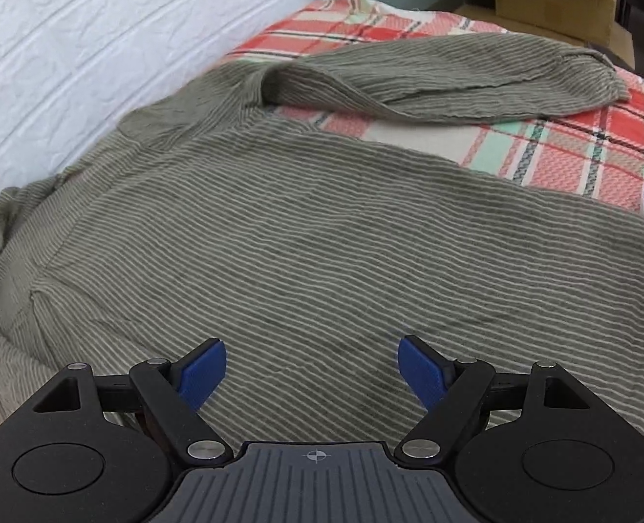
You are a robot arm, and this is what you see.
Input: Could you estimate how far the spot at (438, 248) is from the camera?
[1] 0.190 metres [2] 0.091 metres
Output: 1
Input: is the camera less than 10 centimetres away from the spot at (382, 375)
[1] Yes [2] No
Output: 2
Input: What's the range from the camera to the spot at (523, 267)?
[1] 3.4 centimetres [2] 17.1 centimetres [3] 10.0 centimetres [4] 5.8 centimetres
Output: 2
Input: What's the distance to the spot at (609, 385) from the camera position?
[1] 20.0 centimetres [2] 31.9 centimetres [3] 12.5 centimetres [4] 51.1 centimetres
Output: 3
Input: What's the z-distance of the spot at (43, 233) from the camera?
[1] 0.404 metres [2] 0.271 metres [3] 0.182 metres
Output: 2
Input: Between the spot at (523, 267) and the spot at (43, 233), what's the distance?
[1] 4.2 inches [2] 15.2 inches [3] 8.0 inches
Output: 2
